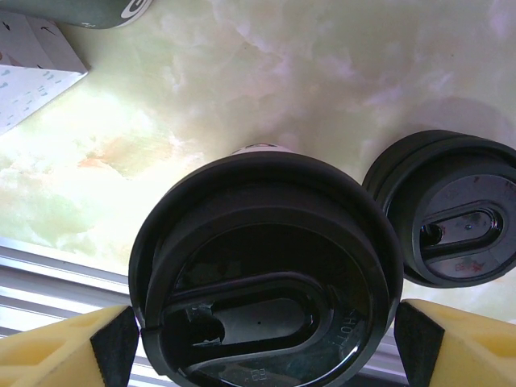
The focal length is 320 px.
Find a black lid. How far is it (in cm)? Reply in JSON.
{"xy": [266, 284], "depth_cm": 8.4}
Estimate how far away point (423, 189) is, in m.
0.156
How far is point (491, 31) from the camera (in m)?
0.177
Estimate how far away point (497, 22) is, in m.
0.175
